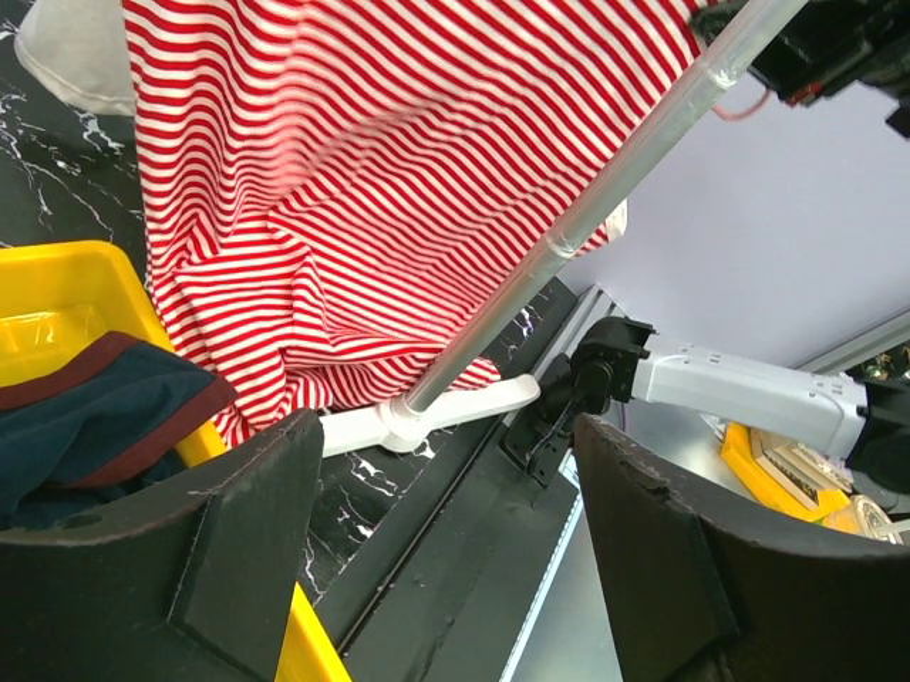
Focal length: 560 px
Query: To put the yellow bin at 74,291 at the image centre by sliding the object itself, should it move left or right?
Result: right
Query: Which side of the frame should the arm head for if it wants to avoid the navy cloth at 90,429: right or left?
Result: right
